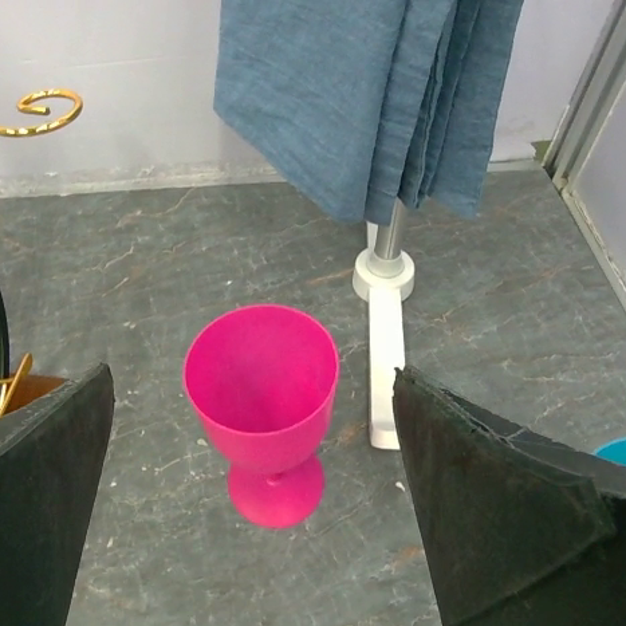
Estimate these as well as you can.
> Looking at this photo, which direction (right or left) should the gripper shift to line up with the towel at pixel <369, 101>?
right
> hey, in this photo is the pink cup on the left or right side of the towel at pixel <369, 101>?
left
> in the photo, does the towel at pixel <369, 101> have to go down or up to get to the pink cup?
down
